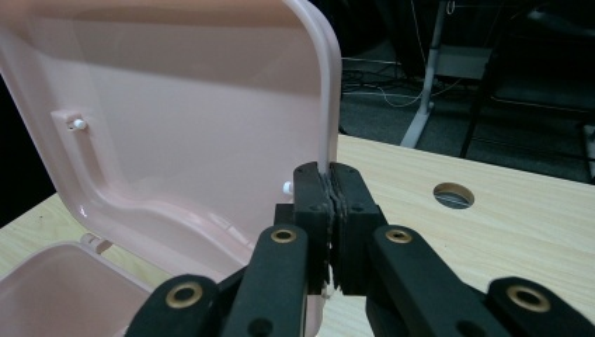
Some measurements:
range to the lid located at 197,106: 17 centimetres
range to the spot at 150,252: 20 centimetres
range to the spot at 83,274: 23 centimetres
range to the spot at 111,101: 20 centimetres
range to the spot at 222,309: 6 centimetres
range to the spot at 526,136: 145 centimetres
